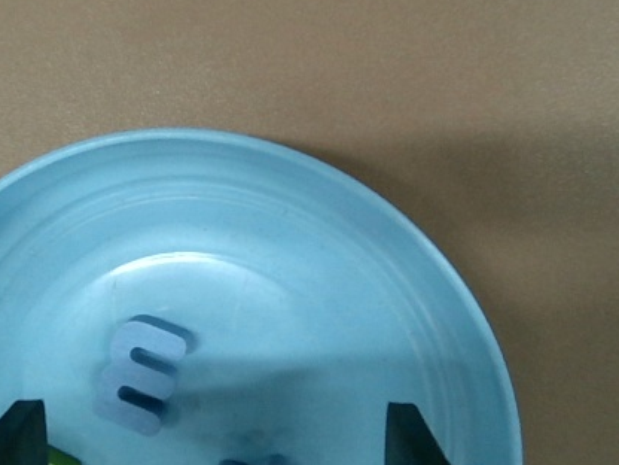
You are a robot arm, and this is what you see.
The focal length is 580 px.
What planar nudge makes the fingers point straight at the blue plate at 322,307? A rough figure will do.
Right by 0.03 meters, up by 0.03 meters.
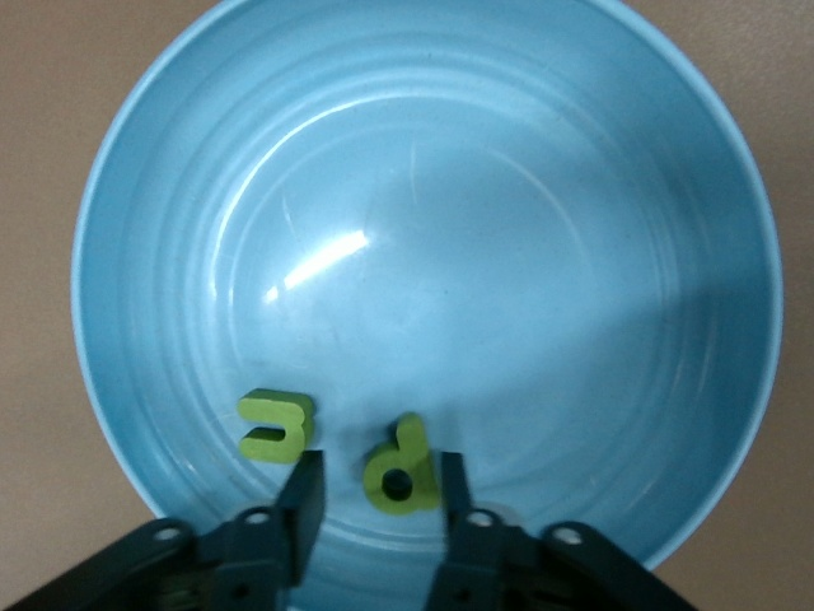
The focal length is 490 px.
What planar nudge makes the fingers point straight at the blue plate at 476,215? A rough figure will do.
Right by 0.03 meters, up by 0.09 meters.
